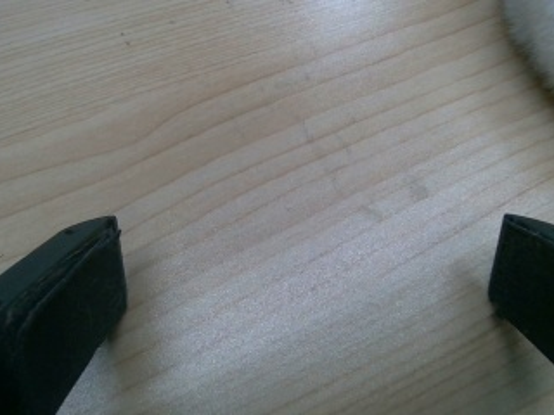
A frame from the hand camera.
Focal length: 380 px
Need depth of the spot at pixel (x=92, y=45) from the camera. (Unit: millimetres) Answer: 134 mm
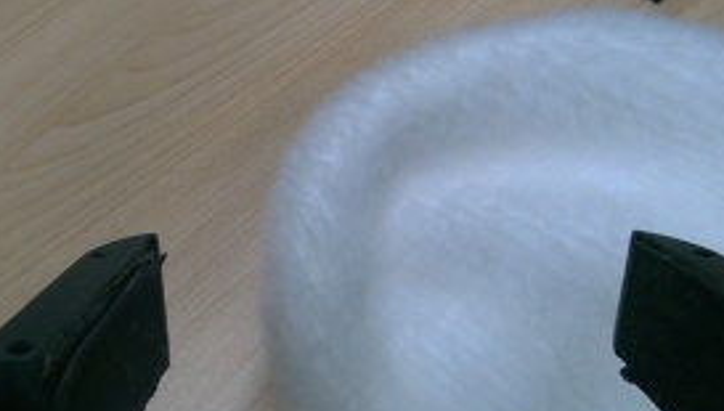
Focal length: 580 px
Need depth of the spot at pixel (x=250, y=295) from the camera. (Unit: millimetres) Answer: 172 mm
